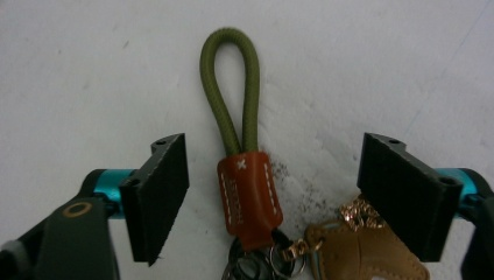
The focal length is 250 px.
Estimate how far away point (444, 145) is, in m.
0.107
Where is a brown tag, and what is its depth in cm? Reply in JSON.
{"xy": [251, 205], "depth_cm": 10.3}
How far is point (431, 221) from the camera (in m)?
0.060
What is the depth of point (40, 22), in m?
0.157
